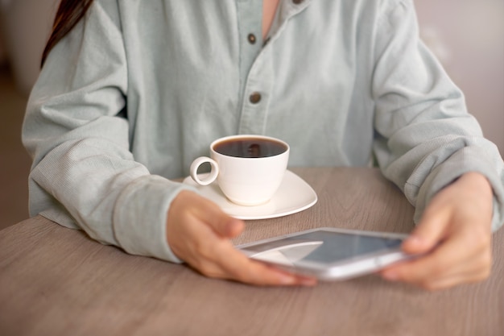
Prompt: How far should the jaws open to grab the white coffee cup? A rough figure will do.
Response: The physical width of the white coffee cup comes out to 8 centimetres.

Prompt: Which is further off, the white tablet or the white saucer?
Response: Of the white tablet and the white saucer, the one with the larger depth is the white saucer.

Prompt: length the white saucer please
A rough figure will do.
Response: In the real world, the longest dimension of the white saucer is about 16 centimetres.

